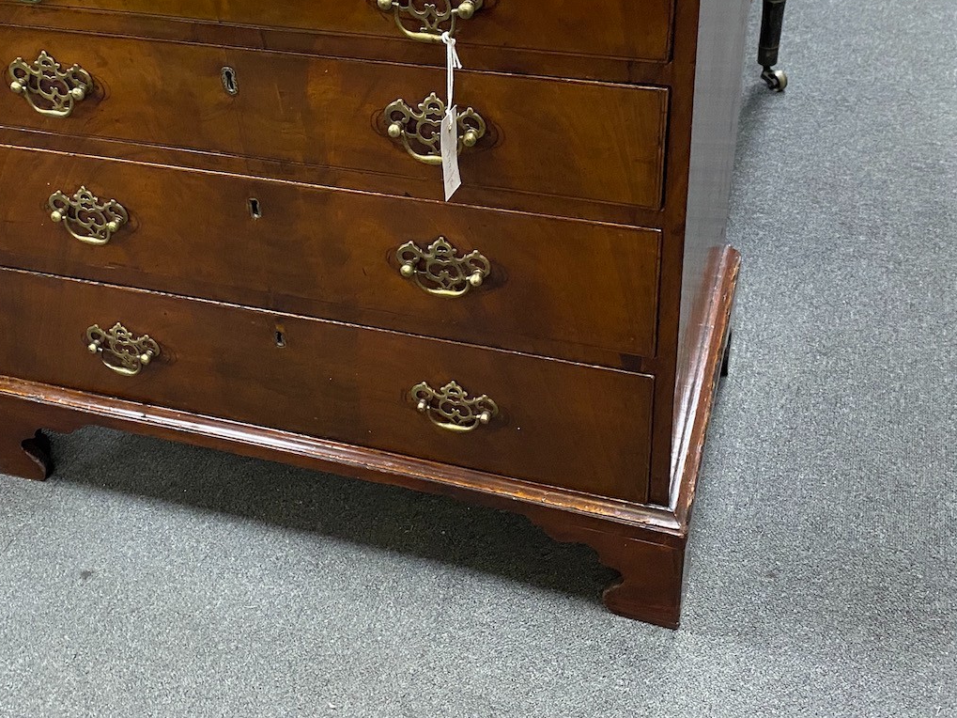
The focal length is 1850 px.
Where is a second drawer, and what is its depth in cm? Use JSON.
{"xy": [297, 108], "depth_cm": 164.4}
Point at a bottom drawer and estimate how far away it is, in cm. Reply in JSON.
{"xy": [322, 381], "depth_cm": 184.2}
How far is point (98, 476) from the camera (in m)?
2.060
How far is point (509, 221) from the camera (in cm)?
163.4
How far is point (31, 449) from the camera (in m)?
2.040
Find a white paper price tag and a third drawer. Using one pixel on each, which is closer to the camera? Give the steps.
White paper price tag: at (449, 153), depth ≈ 157.9 cm
Third drawer: at (302, 247), depth ≈ 174.3 cm
Comparison: 157.9 < 174.3
Closer: white paper price tag
